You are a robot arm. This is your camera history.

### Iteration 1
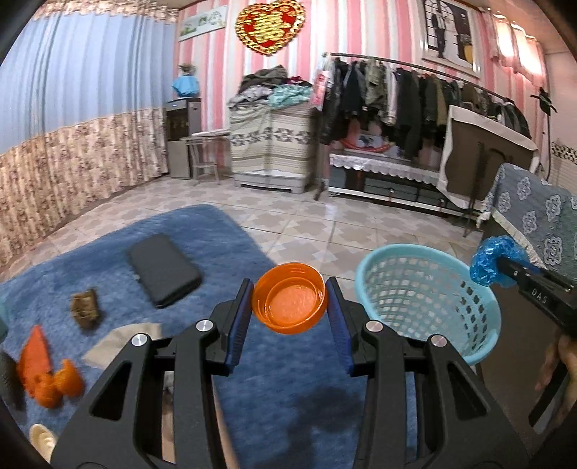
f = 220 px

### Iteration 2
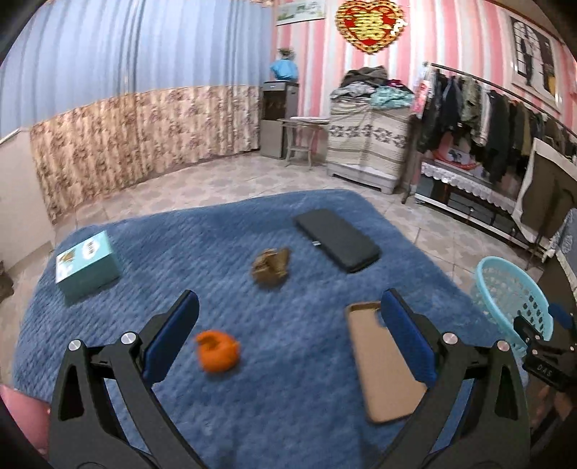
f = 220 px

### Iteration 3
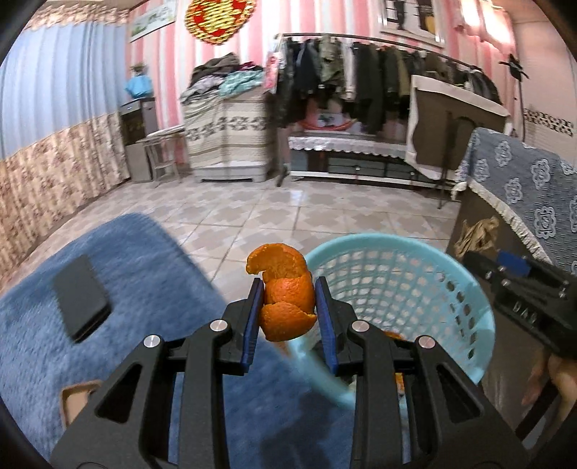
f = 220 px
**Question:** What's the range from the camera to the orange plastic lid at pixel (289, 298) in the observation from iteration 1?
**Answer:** Close to 0.4 feet.

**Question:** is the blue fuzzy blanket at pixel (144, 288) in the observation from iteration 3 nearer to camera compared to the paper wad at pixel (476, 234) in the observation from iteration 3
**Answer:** No.

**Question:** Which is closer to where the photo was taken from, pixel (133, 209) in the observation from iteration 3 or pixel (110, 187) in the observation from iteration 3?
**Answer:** Pixel (133, 209) in the observation from iteration 3 is nearer the lens.

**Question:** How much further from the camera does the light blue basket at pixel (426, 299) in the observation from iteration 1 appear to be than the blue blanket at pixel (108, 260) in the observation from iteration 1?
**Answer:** 0.3 feet behind.

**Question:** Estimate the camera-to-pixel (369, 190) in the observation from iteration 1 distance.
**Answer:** Roughly 6.3 feet.

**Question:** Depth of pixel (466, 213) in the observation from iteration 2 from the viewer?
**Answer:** 5.2 feet or so.

